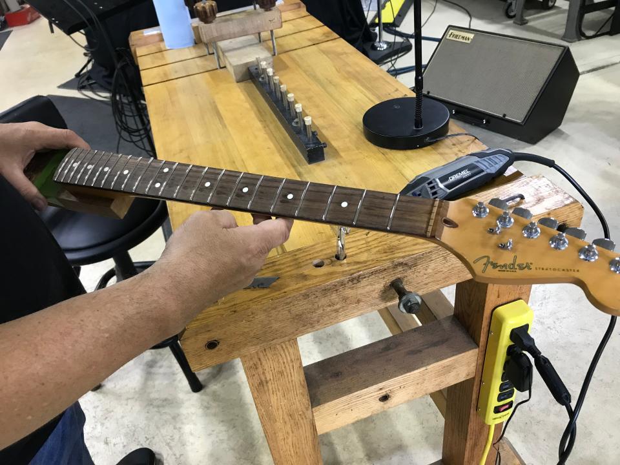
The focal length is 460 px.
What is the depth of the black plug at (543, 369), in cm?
69.9
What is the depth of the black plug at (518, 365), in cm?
74.9
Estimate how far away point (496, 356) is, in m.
0.81
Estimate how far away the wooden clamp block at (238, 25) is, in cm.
128.9
